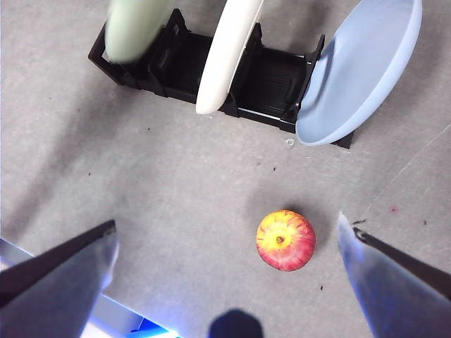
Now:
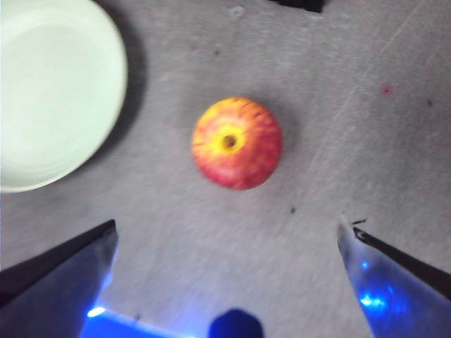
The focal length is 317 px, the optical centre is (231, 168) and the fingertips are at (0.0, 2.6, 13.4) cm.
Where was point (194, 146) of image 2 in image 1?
[257, 239]
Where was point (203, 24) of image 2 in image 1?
[266, 148]
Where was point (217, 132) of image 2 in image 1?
[272, 233]
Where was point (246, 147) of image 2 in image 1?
[290, 246]
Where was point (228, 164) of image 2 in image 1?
[278, 255]
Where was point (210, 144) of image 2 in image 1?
[267, 240]
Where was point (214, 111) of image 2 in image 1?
[271, 219]
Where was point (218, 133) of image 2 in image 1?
[273, 234]
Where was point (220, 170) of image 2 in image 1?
[273, 258]
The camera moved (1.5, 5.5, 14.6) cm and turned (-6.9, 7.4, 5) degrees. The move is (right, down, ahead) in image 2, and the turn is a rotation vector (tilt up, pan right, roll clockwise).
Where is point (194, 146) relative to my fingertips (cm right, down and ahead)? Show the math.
In image 1: (257, 239)
Lens distortion: small
With the camera's turn undone = (257, 239) rotated by (6.9, -7.4, -5) degrees = (220, 199)
Disparity in y = 199 - 146 = 53 px
Pixels from centre = 199 - 168 = 31 px
Depth = (focal length · move down - pixels from centre · move ahead) / disparity = (317 · 5.5 - 31 · 14.6) / 53 = (1743.5 - 452.6) / 53 = 1290.9 / 53 = 24.4 cm
Right of the camera = (x - centre x) · depth / focal length = (194 - 231) · 24.4 / 317 = -2.8 cm
Down from the camera = (y - centre y) · depth / focal length = (146 - 168) · 24.4 / 317 = -1.7 cm
From the fingertips = (right, down, depth) - fingertips = (-2.8, -1.7, 24.4) - (0.0, 2.6, 13.4) = (-2.8, -4.3, 11.0) cm
Between the fingers? no
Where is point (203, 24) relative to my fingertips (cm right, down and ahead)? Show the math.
In image 1: (266, 148)
Lens distortion: small
With the camera's turn undone = (266, 148) rotated by (6.9, -7.4, -5) degrees = (222, 108)
Disparity in y = 108 - 24 = 84 px
Pixels from centre = 108 - 168 = -60 px
Depth = (focal length · move down - pixels from centre · move ahead) / disparity = (317 · 5.5 - (-60) · 14.6) / 84 = (1743.5 - (-876)) / 84 = 2619.5 / 84 = 31.2 cm
Right of the camera ≈ -2.7 cm
Down from the camera ≈ -14.0 cm
From the fingertips = (right, down, depth) - fingertips = (-2.7, -14.0, 31.2) - (0.0, 2.6, 13.4) = (-2.7, -16.6, 17.8) cm
Between the fingers? no
